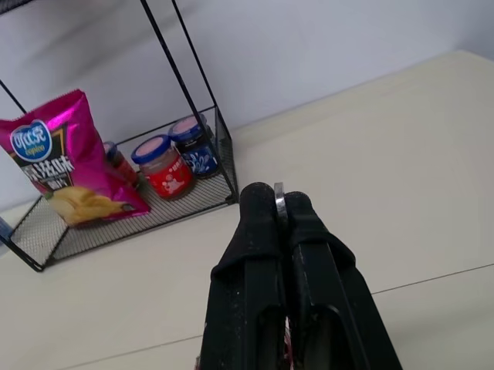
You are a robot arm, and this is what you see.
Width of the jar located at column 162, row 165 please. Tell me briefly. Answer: Around 2.2 inches, I'd say.
